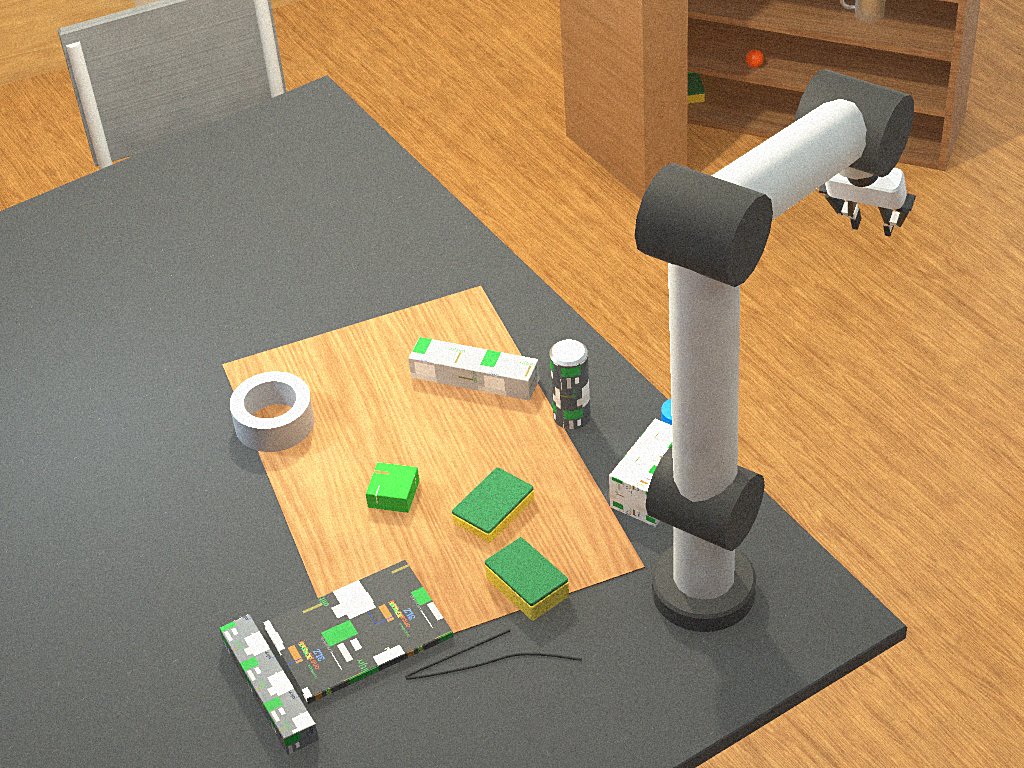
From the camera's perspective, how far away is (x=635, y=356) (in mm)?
4103

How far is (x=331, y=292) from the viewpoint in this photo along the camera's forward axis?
114.93 inches

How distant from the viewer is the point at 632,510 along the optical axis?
2.542 metres

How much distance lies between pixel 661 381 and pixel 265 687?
1.855m

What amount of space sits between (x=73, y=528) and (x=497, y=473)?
0.593 metres

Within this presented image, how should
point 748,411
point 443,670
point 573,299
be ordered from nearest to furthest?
point 443,670
point 748,411
point 573,299

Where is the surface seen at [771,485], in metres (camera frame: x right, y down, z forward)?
(0.527, 0.206, 3.810)

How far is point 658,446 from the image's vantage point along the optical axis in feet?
8.377

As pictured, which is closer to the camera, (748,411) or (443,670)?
(443,670)

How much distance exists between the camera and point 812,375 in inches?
158.58

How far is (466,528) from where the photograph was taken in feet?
8.348

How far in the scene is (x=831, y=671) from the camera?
235.0cm

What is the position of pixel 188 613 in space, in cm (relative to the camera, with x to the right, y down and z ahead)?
(-42.8, 30.3, 247.9)

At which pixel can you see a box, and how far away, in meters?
[474,368], 2.716 meters

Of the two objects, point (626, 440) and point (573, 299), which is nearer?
point (626, 440)

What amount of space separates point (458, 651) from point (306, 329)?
672 mm

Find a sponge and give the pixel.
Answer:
(493,504)

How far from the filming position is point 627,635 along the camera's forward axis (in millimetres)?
2409

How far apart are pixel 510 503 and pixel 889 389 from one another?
1.654 metres
